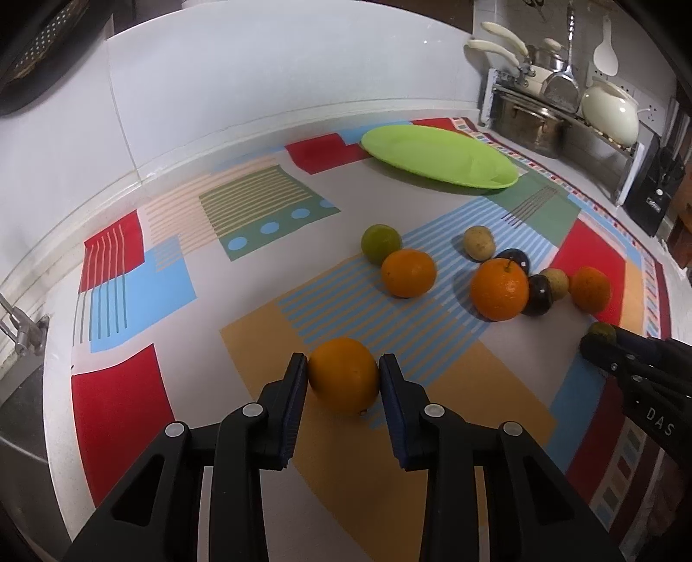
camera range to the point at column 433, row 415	7 centimetres
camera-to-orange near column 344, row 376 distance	10 centimetres
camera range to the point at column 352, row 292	17 centimetres
